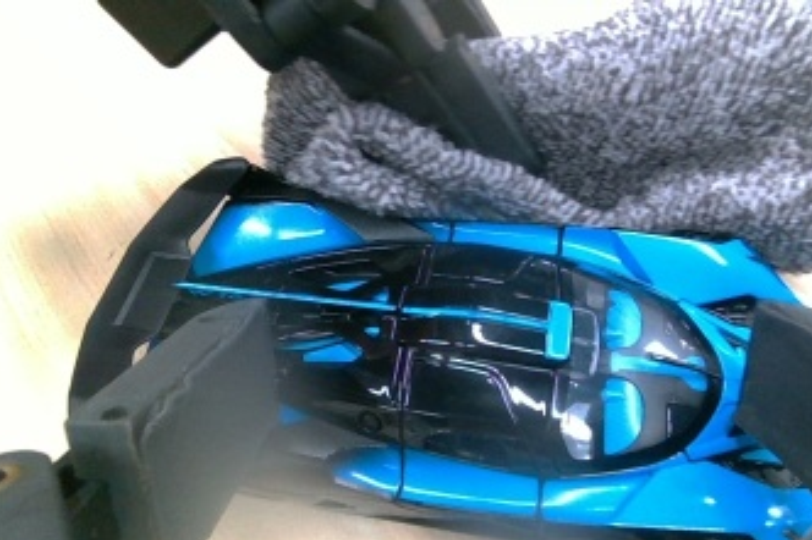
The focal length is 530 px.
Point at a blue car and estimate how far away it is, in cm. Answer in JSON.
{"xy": [512, 355], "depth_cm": 9.4}
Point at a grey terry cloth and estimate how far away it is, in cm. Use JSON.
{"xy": [710, 108], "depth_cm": 10.9}
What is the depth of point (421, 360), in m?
0.096
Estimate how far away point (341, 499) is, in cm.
9.8
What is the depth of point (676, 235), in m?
0.115
